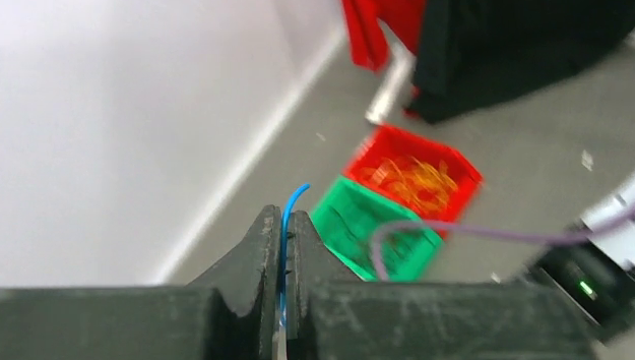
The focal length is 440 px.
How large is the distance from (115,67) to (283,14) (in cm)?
38.5

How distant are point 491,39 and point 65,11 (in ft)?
2.10

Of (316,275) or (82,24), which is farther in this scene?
(82,24)

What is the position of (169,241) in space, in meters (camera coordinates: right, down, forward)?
(-0.289, 0.119, 0.842)

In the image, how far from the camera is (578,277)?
0.39 m

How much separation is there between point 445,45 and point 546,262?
33.1cm

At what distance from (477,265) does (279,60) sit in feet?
1.84

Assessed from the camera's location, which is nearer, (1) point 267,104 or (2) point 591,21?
(2) point 591,21

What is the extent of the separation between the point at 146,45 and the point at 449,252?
579 millimetres

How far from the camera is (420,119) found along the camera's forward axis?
2.761 ft

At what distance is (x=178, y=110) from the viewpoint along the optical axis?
0.77m

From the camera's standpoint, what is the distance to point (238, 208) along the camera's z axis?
877 mm

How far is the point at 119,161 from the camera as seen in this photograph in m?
0.71

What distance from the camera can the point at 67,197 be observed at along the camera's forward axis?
0.66 m

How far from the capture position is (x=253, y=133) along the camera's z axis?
0.93 metres

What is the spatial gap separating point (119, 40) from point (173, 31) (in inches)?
3.80

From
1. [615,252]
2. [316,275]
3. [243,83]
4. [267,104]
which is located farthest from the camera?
[267,104]

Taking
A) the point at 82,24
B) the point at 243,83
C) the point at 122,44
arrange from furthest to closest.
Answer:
the point at 243,83 → the point at 122,44 → the point at 82,24

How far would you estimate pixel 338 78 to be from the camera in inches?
38.49

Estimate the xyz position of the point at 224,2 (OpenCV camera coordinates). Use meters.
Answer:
(-0.170, -0.323, 0.776)

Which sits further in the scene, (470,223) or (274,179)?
(274,179)

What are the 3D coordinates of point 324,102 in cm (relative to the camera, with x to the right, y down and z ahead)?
(1.4, -16.9, 95.4)

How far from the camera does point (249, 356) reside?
5.3 centimetres
